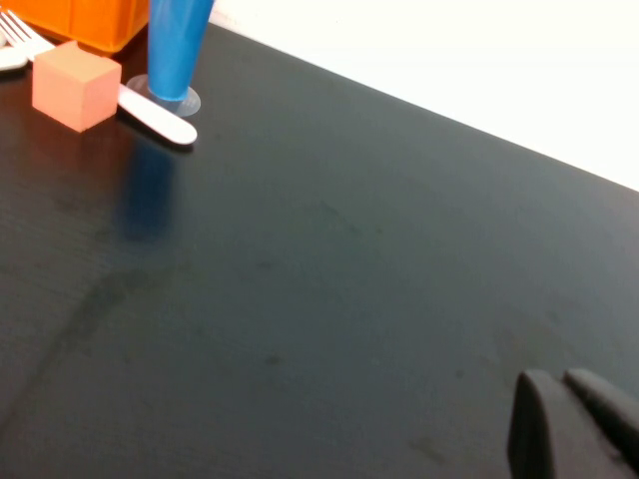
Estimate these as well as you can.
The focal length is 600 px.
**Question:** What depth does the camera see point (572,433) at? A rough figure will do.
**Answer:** 4 in

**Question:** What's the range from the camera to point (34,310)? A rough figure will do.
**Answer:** 11 in

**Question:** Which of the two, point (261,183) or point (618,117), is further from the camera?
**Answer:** Point (618,117)

